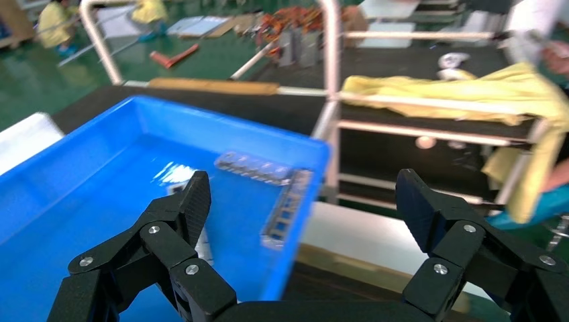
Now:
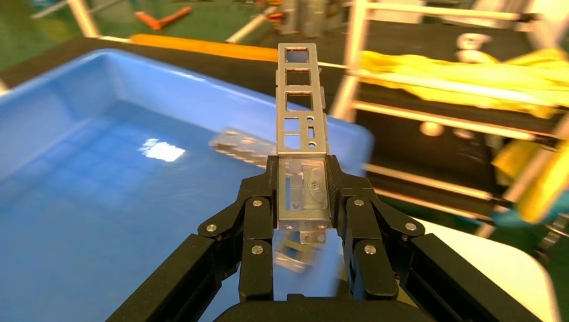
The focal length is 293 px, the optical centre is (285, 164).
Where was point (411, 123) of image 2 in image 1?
[407, 139]
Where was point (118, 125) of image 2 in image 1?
[145, 153]
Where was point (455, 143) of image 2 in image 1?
[450, 154]
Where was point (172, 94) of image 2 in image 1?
[185, 127]
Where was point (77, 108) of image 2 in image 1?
[114, 142]
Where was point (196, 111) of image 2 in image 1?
[204, 138]
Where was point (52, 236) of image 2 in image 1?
[103, 233]
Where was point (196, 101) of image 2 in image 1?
[203, 131]
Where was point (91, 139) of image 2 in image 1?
[126, 165]
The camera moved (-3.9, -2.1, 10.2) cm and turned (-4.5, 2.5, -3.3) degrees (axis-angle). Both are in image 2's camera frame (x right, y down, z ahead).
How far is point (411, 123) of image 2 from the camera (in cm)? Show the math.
Match in image 1: (407, 139)
Lens distortion: small
With the camera's turn undone = (407, 139) rotated by (4.5, -2.5, 3.3) degrees = (395, 123)
Shift in x = 395 - 411 = -16 px
Pixels from centre = 395 - 285 = 110 px
Depth = (focal length × move right - pixels from centre × move ahead) / shift = (293 × (-3.9) - 110 × 10.2) / (-16) = (-1142.7 - 1122) / (-16) = -2264.7 / (-16) = 141.5 cm
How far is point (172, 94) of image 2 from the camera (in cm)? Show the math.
Match in image 1: (185, 127)
Lens distortion: small
With the camera's turn undone = (185, 127) rotated by (4.5, -2.5, 3.3) degrees = (172, 96)
Shift in y = 96 - 94 = 2 px, too small to triangulate
Estimated depth ≈ 38.2 cm
